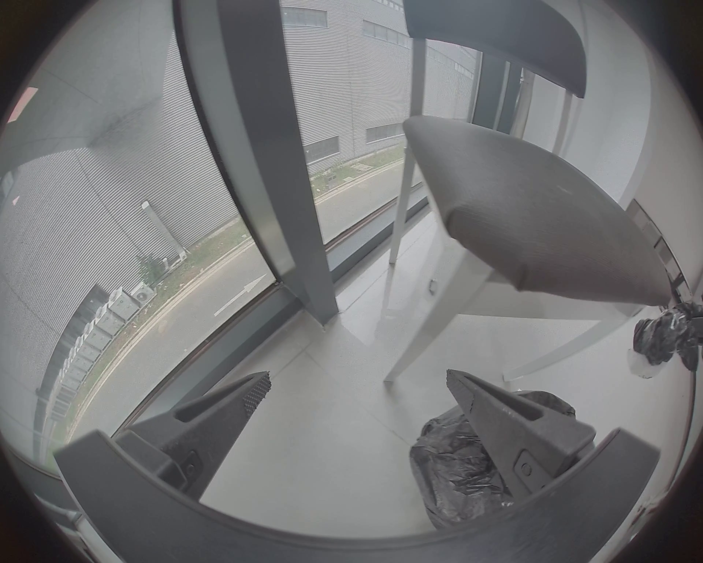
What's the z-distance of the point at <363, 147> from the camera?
about 0.473 meters

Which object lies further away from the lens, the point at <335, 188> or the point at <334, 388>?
the point at <335, 188>

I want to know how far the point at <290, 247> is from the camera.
about 0.278 meters

